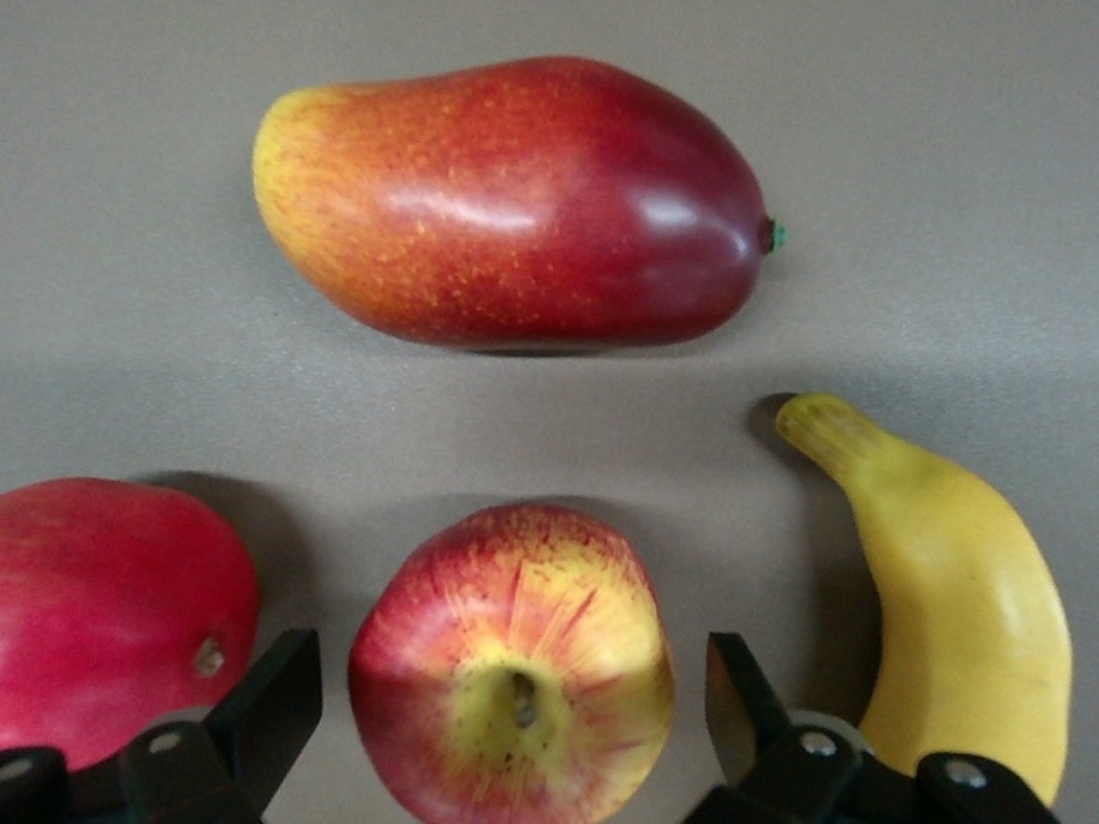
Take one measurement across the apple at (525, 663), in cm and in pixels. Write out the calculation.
Physical size ≈ 6.6 cm
Endpoints: (349, 663), (668, 663)
Size in pixels = 668 − 349 = 319 px
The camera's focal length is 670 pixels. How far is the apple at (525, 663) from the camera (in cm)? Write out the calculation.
Depth = focal length × physical size / size in pixels = 670 × 6.6 / 319 = 13.9 cm
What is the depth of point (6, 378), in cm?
19.5
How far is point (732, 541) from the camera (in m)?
0.193
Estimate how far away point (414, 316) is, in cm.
15.0
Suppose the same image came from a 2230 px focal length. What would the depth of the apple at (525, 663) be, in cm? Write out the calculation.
Depth = focal length × physical size / size in pixels = 2230 × 6.6 / 319 = 46.1 cm
